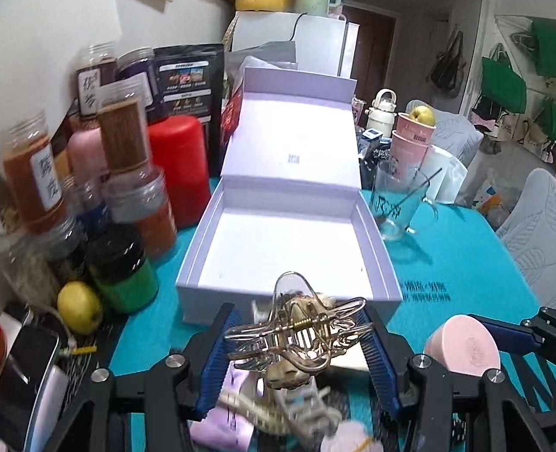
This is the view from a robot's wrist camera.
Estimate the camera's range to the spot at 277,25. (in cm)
Approximately 85 cm
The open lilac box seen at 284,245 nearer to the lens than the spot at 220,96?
Yep
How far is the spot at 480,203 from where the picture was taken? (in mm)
Approximately 1698 mm
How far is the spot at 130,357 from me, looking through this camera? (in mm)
Approximately 215 mm
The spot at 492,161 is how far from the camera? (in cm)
Approximately 162 cm
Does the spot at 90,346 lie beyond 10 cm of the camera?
Yep
